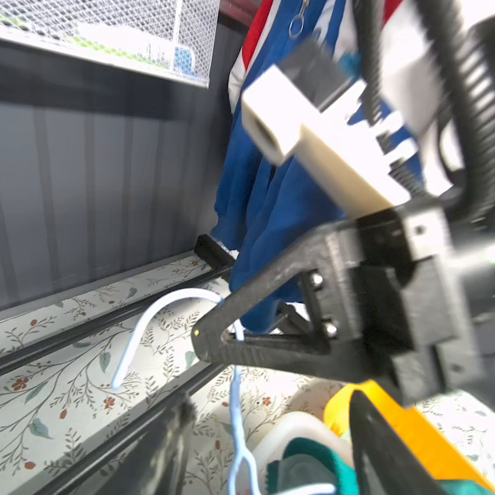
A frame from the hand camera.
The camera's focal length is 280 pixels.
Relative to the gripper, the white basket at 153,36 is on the left.
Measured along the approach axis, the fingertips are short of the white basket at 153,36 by 30.8 centimeters.
